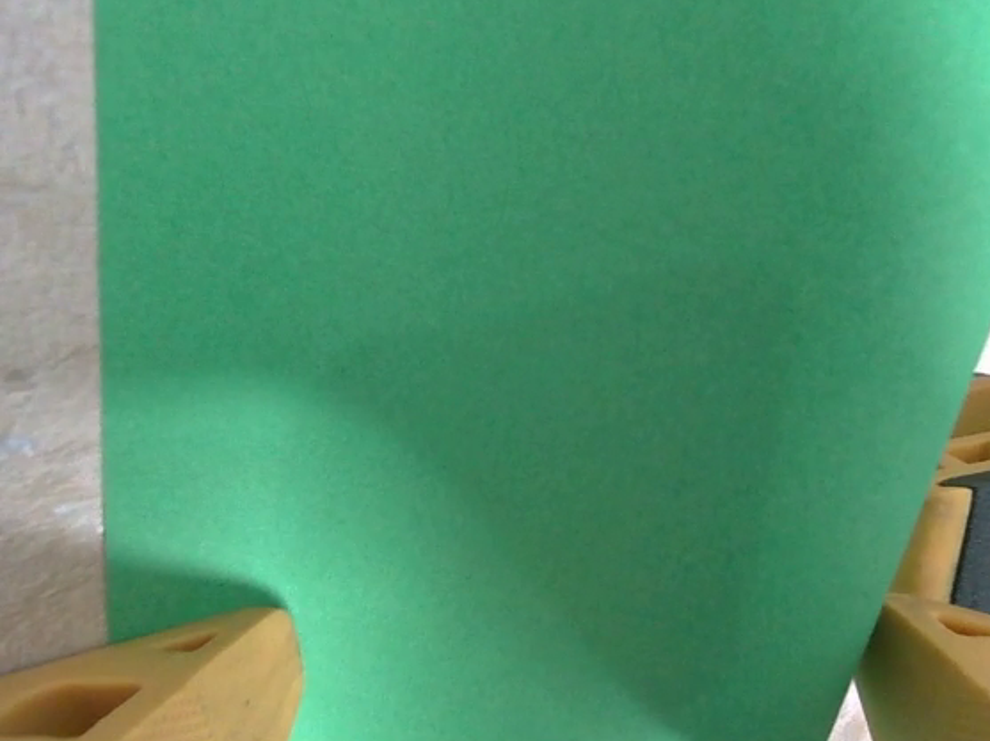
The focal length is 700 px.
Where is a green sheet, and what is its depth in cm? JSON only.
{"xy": [551, 292], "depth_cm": 7.8}
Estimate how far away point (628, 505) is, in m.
0.087
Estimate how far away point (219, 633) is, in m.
0.081
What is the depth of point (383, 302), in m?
0.078
